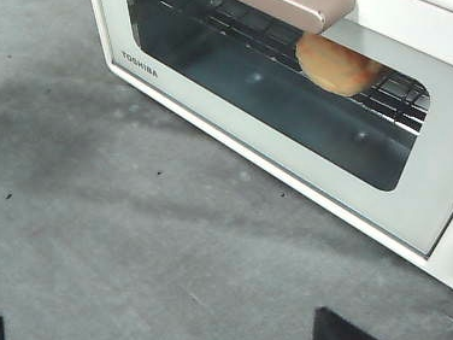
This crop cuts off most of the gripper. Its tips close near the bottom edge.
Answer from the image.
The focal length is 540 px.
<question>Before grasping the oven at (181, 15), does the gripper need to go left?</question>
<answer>No</answer>
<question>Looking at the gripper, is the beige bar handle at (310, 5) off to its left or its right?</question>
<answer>Right!</answer>
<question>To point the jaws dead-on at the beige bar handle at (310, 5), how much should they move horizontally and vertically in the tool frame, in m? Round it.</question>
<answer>It's 0.07 metres right and 0.06 metres up in the gripper's frame.</answer>
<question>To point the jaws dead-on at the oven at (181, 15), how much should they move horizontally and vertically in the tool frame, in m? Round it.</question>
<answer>The sideways and vertical offset from the gripper's axis to the oven at (181, 15) is 0.02 metres right and 0.05 metres up.</answer>
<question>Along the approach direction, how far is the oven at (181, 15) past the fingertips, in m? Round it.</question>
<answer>0.37 metres or so.</answer>
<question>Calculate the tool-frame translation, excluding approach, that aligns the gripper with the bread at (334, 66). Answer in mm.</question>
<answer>The sideways and vertical offset from the gripper's axis to the bread at (334, 66) is 103 millimetres right and 28 millimetres up.</answer>
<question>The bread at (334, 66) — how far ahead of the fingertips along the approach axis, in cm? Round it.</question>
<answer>22 centimetres from the fingertips.</answer>
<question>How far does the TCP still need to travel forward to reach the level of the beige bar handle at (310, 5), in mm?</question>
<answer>148 millimetres along the approach axis.</answer>
